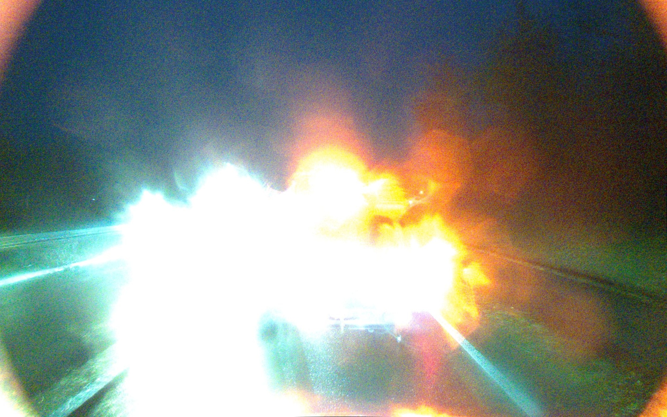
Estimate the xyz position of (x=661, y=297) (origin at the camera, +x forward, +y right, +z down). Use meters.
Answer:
(9.40, 5.40, 1.48)

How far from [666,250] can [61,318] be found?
12258mm

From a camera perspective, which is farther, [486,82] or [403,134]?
[486,82]

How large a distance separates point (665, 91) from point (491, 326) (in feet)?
35.9

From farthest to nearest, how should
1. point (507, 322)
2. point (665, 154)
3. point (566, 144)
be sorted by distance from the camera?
1. point (566, 144)
2. point (665, 154)
3. point (507, 322)

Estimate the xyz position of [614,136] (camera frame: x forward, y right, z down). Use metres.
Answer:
(16.69, 8.20, -1.95)

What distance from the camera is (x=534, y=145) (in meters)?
23.5

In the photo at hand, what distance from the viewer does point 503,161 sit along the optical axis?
2766cm

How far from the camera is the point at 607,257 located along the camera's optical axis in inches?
556

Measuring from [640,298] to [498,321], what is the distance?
11.7ft

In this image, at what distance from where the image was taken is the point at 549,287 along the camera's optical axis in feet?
32.7

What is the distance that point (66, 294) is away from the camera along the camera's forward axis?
9109 mm

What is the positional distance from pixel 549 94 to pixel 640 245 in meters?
12.1

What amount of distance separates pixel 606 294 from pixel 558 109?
52.0ft

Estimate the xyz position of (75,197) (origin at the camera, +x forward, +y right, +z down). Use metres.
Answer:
(37.47, -17.62, -0.48)

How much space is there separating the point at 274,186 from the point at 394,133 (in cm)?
125

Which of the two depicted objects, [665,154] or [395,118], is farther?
[665,154]

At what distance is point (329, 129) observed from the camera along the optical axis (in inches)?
206

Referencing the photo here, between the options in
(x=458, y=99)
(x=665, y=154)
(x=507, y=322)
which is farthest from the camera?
(x=458, y=99)

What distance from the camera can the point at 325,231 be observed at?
5258 mm

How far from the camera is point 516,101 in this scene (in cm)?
2401

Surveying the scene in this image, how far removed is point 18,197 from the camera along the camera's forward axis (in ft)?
95.3

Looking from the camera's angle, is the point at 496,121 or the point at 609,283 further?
the point at 496,121
